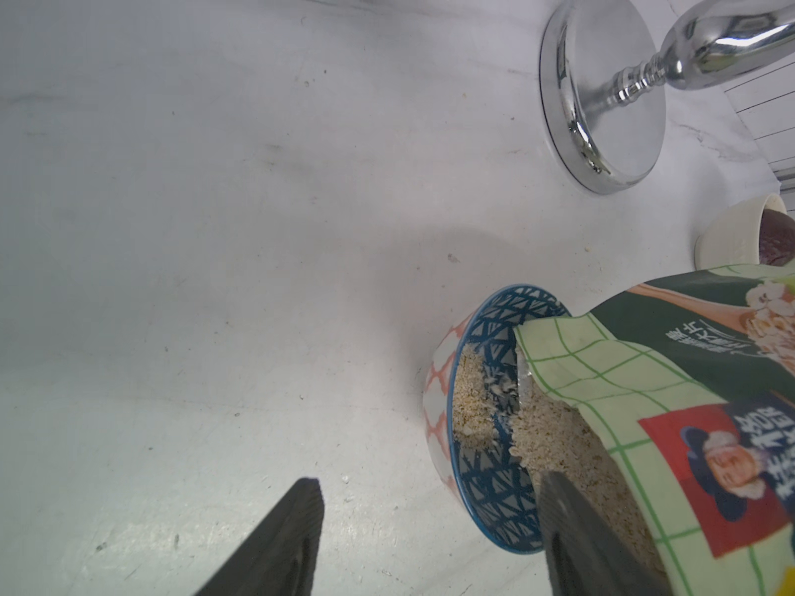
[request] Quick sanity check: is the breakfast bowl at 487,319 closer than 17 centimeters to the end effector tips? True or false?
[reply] True
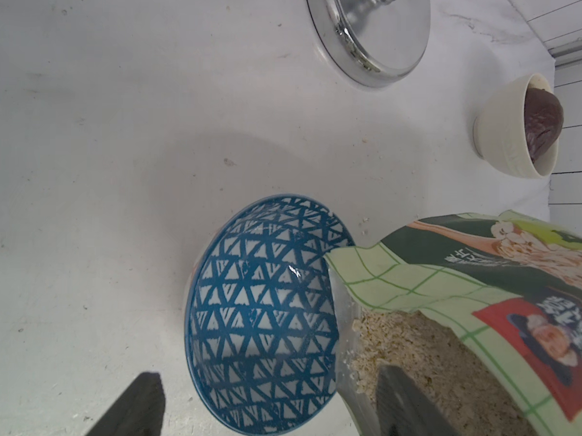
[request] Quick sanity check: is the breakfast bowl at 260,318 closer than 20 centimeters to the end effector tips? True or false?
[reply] True
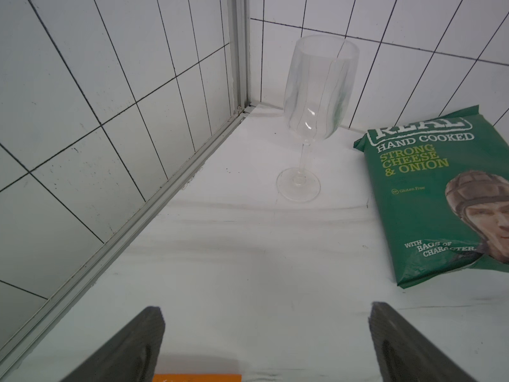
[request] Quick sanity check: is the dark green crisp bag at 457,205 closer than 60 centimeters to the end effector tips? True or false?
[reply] True
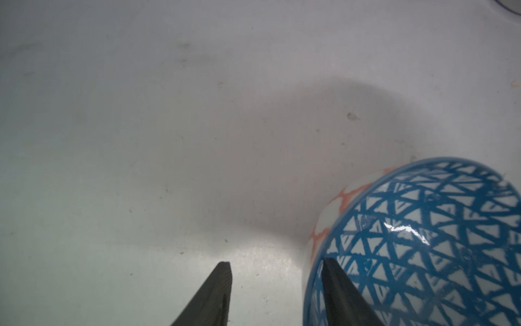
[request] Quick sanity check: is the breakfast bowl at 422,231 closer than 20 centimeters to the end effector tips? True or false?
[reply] True
